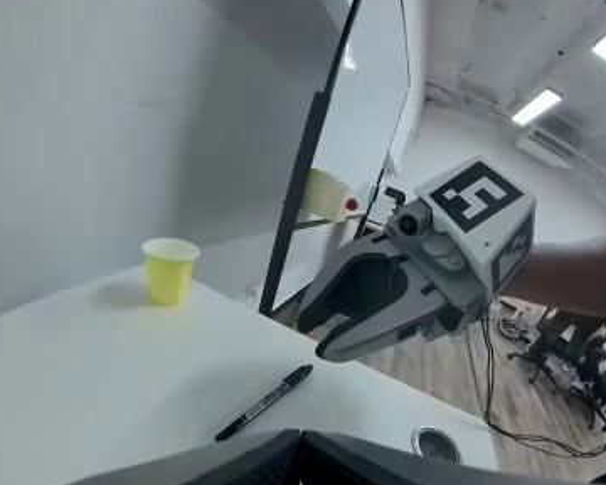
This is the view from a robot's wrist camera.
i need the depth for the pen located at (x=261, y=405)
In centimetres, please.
20 centimetres.

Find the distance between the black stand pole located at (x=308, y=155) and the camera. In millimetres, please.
582 millimetres.

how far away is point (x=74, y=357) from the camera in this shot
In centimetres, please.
18 centimetres.

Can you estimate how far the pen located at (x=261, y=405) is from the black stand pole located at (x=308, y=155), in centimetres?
52 centimetres.

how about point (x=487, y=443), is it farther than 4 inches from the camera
Yes.

